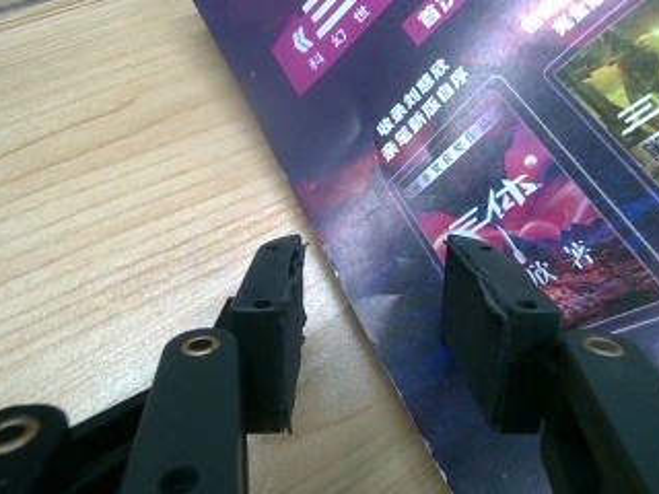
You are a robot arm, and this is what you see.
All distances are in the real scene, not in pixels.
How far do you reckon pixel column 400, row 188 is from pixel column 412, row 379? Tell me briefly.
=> Best guess: 2.0 in.
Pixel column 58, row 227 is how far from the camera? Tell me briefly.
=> 5.2 in or so.
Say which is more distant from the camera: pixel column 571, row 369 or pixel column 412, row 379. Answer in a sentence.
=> The farther one is pixel column 412, row 379.
